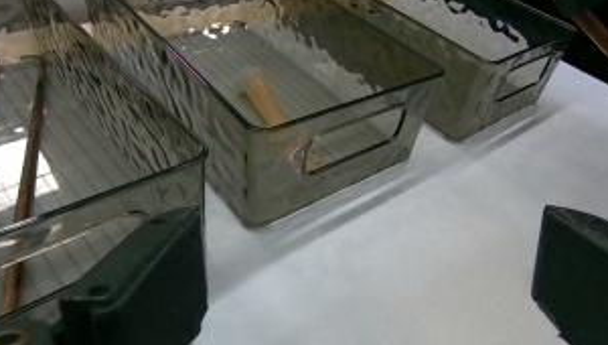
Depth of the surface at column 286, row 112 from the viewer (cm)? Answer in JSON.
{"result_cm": 36.7}
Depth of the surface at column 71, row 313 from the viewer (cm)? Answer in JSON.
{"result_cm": 6.6}
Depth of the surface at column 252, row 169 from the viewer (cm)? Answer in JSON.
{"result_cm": 23.9}
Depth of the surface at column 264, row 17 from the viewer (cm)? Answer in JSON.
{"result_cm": 44.7}
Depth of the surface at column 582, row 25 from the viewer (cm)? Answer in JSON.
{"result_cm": 29.3}
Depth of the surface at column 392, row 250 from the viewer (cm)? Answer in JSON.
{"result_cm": 27.1}
